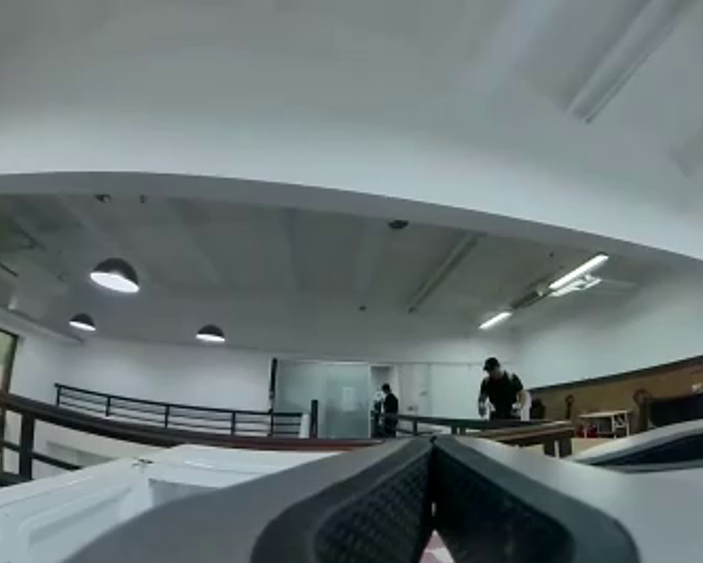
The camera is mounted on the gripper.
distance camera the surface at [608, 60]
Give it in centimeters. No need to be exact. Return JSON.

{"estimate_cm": 158}

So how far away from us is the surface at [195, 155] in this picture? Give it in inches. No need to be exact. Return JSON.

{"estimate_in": 64}

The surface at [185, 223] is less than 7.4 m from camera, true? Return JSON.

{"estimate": true}

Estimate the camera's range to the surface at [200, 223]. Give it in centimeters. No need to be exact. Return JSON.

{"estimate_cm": 438}

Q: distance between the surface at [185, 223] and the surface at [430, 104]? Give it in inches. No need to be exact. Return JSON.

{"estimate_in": 148}

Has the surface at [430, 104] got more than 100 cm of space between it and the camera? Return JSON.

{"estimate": true}

